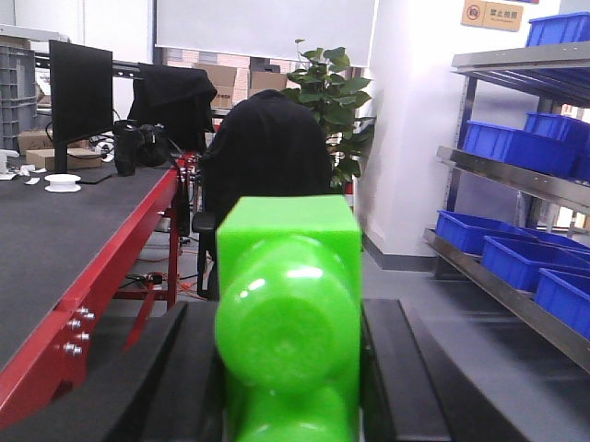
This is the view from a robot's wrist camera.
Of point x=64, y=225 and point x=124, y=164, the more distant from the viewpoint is point x=124, y=164.
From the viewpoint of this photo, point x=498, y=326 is 2.51 m away.
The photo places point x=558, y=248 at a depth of 2.41 m.
